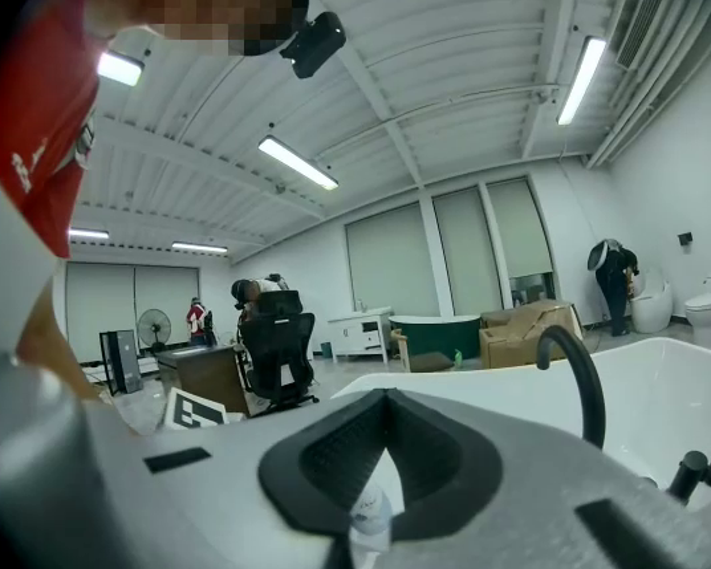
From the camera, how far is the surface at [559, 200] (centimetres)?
201.9 cm.

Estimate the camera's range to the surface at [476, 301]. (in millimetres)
2802 mm.

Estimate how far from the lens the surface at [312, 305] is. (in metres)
4.331 m.

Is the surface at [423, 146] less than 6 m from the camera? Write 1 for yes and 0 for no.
1

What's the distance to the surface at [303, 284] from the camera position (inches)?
176.1 in.

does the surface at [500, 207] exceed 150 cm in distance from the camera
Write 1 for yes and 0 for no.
1

